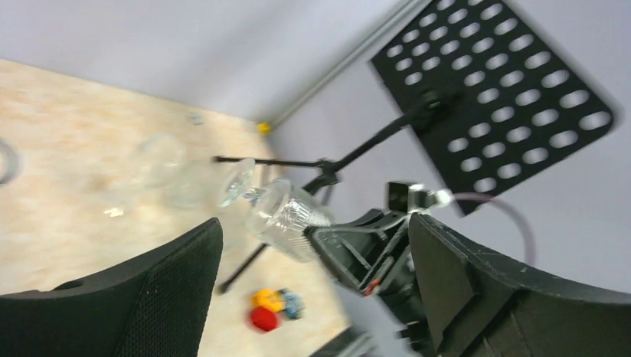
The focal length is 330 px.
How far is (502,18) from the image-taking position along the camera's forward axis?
0.560 m

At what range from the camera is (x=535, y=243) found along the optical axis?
2.392 ft

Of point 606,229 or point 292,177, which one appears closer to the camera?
point 606,229

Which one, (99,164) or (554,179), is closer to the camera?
(99,164)

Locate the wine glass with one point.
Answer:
[285,214]

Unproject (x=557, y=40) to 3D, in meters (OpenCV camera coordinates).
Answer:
(0.529, -0.303, 0.709)

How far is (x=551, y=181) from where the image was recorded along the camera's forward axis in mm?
714

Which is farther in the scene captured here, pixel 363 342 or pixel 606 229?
pixel 363 342

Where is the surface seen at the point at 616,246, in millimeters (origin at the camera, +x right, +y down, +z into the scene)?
(610, 137, 653)

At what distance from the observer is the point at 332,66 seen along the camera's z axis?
3.377ft

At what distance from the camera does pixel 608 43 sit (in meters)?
0.665

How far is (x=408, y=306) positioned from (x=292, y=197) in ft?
0.664

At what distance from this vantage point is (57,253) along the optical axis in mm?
490

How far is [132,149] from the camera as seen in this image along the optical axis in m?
0.687

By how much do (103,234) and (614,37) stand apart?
1.043 metres

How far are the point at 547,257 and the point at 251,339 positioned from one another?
661 millimetres

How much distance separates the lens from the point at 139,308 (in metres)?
0.078

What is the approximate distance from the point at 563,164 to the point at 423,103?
377mm
